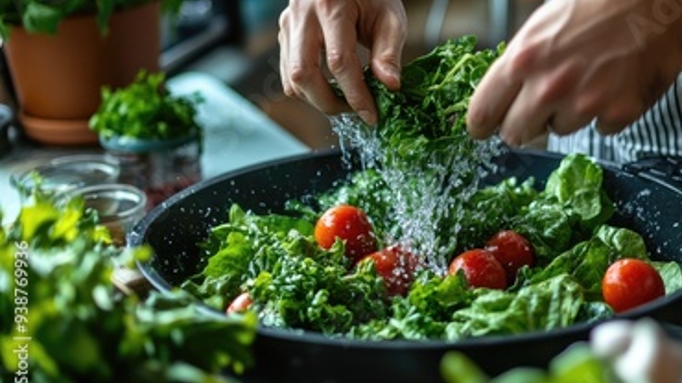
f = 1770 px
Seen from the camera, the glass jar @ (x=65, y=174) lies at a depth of 1.44 meters.
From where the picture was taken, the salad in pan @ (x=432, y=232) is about 1.19 meters away.
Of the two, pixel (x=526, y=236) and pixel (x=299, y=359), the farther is pixel (x=526, y=236).
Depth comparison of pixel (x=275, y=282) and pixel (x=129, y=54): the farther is pixel (x=129, y=54).
